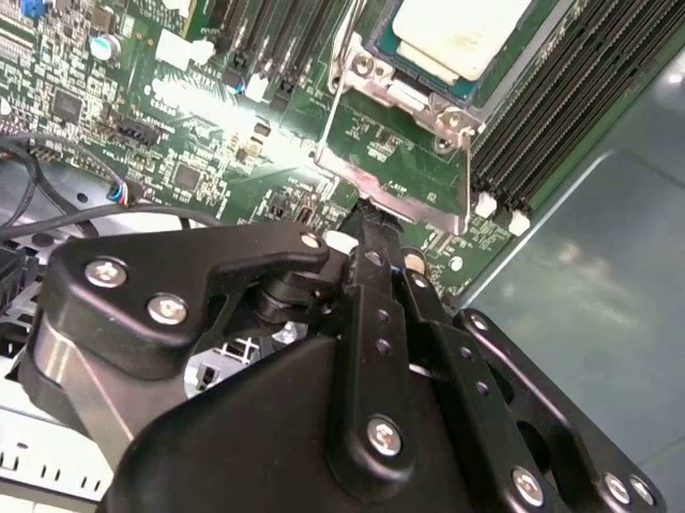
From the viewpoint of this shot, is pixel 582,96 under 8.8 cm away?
no
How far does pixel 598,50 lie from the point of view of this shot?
Roughly 17.4 cm.
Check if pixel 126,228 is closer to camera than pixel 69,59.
no
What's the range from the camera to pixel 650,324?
Approximately 24.9 cm.
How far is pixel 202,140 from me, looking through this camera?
19.7 cm, roughly.
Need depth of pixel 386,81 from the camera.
17.8 cm.
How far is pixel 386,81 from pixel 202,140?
About 8.8 cm.
